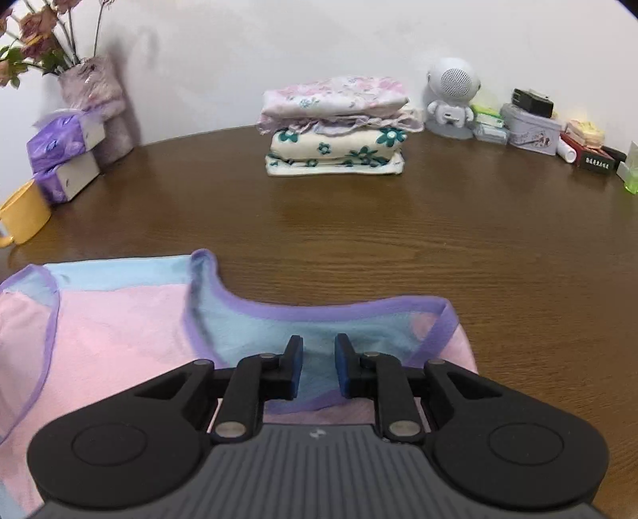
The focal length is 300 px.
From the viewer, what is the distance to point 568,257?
0.208 metres

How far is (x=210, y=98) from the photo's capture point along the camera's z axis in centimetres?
48.1

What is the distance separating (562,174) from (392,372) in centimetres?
46.4

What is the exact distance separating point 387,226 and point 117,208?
1.145ft

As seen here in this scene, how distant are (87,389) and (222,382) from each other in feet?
0.506

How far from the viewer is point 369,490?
0.122 feet

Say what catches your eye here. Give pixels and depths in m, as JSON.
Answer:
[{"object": "table", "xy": [398, 239], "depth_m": 0.239}]

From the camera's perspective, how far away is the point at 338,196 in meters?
0.292

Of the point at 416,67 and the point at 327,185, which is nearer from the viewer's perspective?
the point at 327,185

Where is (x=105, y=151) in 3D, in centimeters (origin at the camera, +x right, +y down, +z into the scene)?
(-43.3, -24.2, 45.6)

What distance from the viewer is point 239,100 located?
1.585 ft

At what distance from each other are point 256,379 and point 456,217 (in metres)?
0.242

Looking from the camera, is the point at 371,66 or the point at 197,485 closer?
the point at 197,485

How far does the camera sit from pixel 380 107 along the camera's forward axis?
0.896 feet

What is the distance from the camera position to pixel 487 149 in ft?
1.233

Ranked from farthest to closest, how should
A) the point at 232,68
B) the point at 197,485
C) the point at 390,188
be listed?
the point at 232,68 → the point at 390,188 → the point at 197,485

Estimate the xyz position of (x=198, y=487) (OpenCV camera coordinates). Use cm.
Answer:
(-2.0, 3.5, 3.6)

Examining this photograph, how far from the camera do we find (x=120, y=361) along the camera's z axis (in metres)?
0.166
